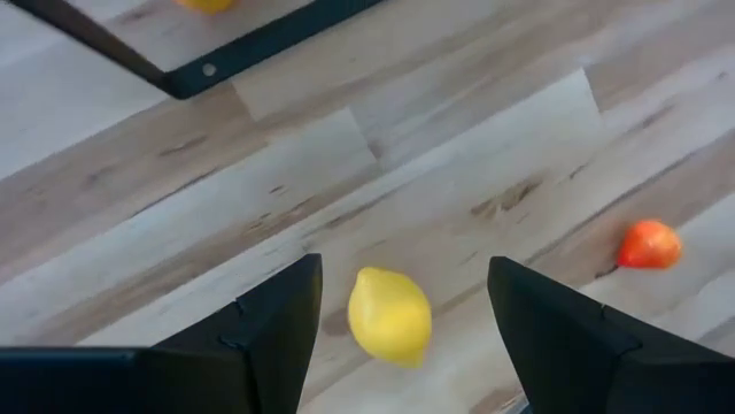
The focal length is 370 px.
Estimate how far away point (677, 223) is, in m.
0.258
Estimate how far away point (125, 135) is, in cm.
18.8
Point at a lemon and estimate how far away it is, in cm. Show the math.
Location: (388, 311)
Edge pixels: (377, 357), (403, 274)
Size in the image = sqrt((403 - 377)^2 + (357 - 274)^2) = 87 px
Real size ≈ 4.5 cm
Depth = focal length * real size / size in the image = 370 * 4.5 / 87 = 19.1 cm
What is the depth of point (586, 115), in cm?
23.4
